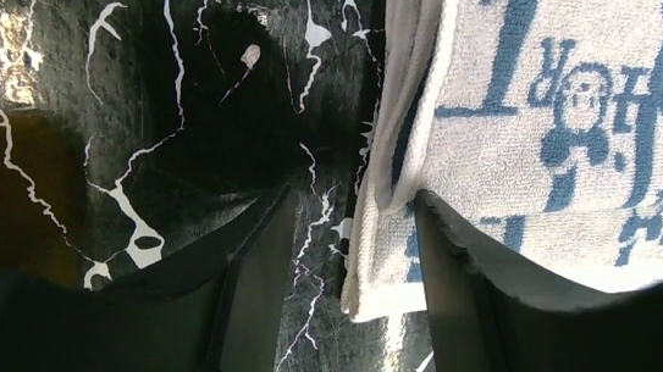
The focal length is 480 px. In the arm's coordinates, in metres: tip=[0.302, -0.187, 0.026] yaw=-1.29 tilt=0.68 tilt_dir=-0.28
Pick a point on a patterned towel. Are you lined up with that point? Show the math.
Patterned towel: pixel (567, 94)
Going straight down, the gripper lands at: (334, 183)
Error right in the image ≈ 0.076 m
Error up in the image ≈ 0.031 m
Image right, in the arm's axes = (cos(yaw), sin(yaw)) = (cos(-1.29), sin(-1.29)) = (0.277, -0.961)
Image up, in the arm's axes = (-sin(yaw), cos(yaw)) = (0.961, 0.277)
Move = error right × image right + error up × image up = 0.076 × (0.277, -0.961) + 0.031 × (0.961, 0.277) = (0.051, -0.064) m
Target = tip + move = (0.302, -0.187) + (0.051, -0.064) = (0.353, -0.251) m
Distance to move = √(0.051² + (-0.064)²) = 0.082 m
Lined up (within 0.02 m)? 0.082 ≥ 0.02, so no
